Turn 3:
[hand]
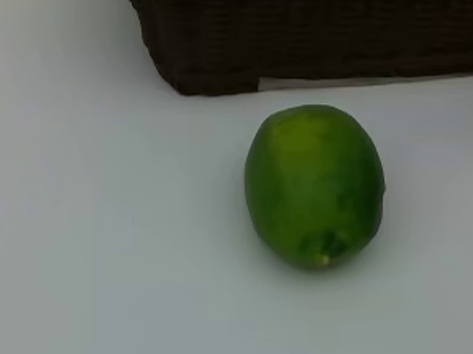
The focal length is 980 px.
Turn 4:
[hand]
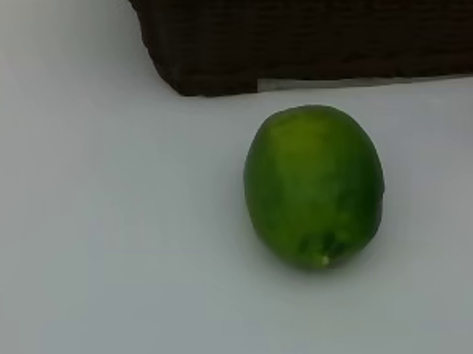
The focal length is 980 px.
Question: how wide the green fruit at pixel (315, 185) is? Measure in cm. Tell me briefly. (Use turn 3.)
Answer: Maybe 6.2 cm.

